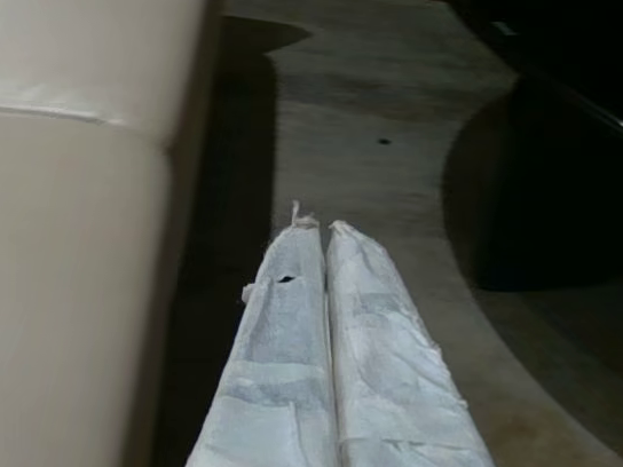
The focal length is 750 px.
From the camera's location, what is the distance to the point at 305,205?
1156 millimetres

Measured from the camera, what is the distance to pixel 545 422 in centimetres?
93.2

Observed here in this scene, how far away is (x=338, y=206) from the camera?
1161 mm

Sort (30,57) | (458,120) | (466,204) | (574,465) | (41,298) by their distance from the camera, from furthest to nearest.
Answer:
(458,120) → (466,204) → (574,465) → (30,57) → (41,298)

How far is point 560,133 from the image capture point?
0.876 metres

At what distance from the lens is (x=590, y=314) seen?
3.575 feet

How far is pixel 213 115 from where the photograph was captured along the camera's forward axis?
131.0cm

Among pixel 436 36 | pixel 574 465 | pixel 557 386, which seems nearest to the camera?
pixel 574 465

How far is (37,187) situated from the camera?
0.469m

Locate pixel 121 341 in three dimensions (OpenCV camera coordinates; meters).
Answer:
(-0.102, 0.058, 0.389)

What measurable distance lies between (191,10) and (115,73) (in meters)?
0.139

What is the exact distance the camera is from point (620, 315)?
1.096m

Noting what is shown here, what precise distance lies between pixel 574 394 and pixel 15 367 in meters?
0.797

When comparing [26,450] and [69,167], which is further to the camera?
[69,167]

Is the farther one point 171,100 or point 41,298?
point 171,100

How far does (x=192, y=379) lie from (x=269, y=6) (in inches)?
40.13

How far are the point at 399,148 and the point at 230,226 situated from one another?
0.373 metres

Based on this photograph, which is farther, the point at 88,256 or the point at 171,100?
the point at 171,100

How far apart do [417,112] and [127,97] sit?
3.011 feet

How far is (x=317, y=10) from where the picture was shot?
166.7 cm

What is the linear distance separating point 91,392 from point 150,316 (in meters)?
0.072

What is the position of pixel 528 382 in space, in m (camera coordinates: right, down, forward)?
(0.278, 0.195, 0.974)

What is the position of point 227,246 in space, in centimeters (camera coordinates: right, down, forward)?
(-12.5, 2.1, 107.5)
